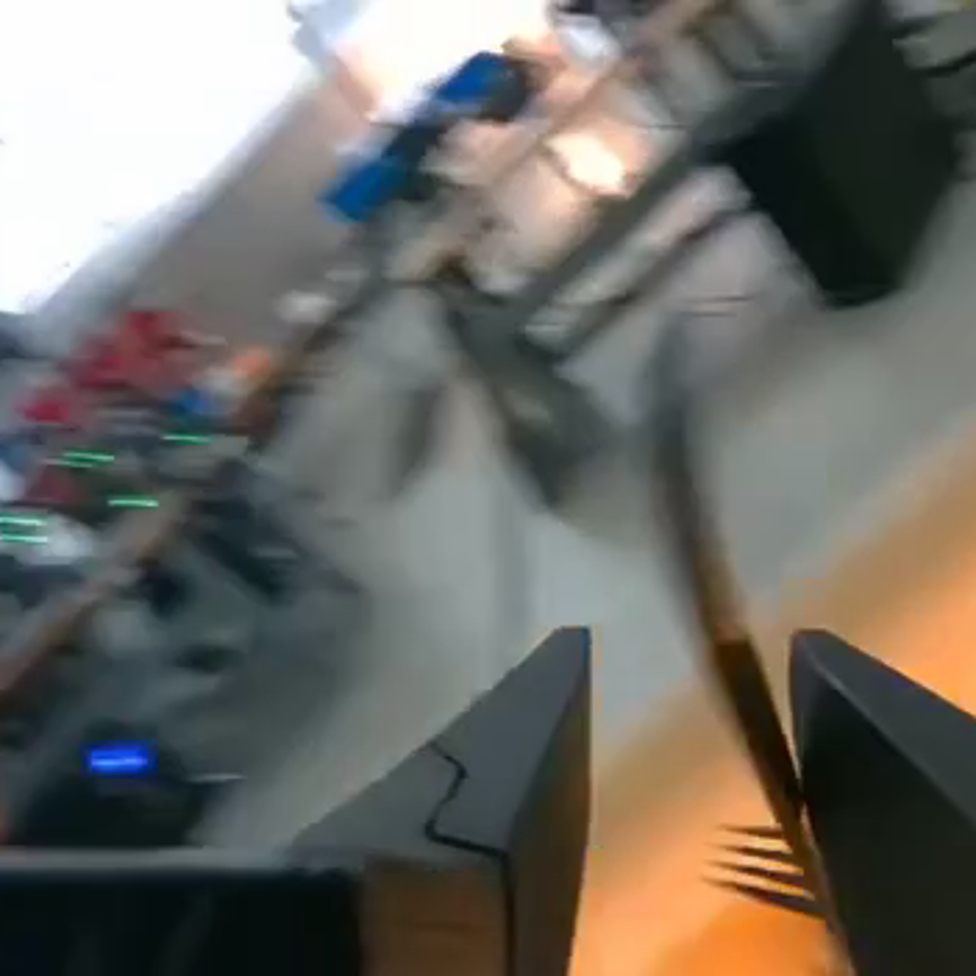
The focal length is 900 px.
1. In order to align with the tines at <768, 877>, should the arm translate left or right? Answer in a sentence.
Relative to my fingers, the tines at <768, 877> are on my right.
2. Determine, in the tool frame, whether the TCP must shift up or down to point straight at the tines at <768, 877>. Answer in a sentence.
To aim directly at the tines at <768, 877>, the end effector must shift, in its own frame, down.
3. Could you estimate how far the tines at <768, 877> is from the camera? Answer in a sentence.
In this image, the depth of the tines at <768, 877> is roughly 0.261 m.
